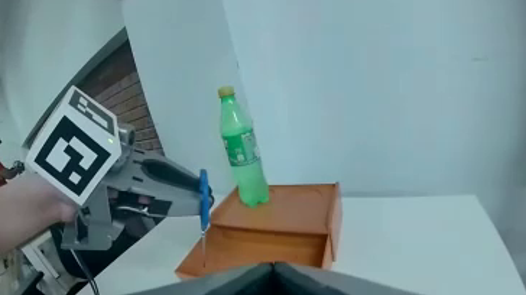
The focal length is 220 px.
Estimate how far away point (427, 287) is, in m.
0.249
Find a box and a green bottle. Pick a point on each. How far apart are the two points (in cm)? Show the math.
Box: at (295, 227), depth: about 35.2 cm
Green bottle: at (237, 132), depth: about 38.0 cm
Gap across the image: about 19.1 cm
Depth gap = 38.0 - 35.2 = 2.8 cm
Straight-line distance = sqrt(gap across the image^2 + depth gap^2) = sqrt(19.1^2 + 2.8^2) = 19.3 cm
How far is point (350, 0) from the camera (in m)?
0.482
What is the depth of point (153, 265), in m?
0.411
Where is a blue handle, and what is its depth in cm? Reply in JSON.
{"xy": [203, 184], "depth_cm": 25.6}
